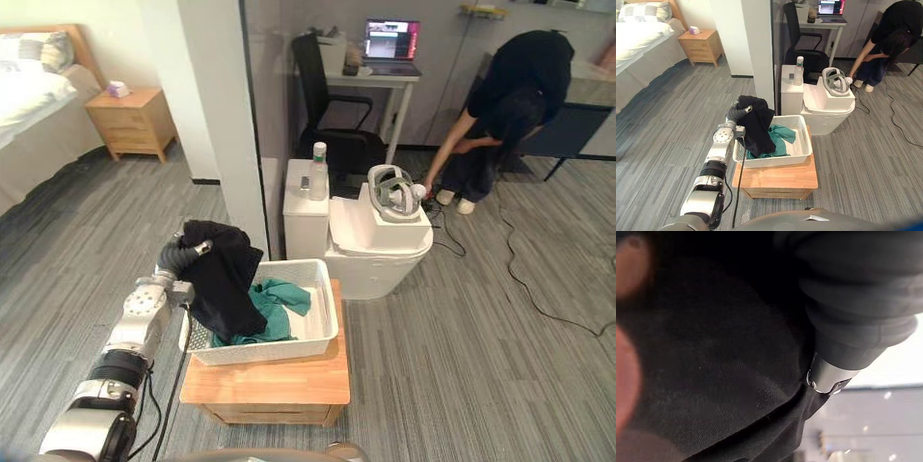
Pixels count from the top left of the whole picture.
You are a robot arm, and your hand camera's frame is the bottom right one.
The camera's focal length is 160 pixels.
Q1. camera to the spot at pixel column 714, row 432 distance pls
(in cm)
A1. 7.6 cm

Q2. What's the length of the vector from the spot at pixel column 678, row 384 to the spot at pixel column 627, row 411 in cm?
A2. 2.3 cm

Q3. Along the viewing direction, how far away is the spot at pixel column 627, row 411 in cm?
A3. 7.0 cm

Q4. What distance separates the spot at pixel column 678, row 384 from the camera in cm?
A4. 7.4 cm

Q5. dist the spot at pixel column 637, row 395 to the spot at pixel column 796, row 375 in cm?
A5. 7.3 cm

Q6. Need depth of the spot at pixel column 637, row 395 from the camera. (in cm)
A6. 7.1 cm

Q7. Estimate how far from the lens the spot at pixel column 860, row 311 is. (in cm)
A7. 6.0 cm

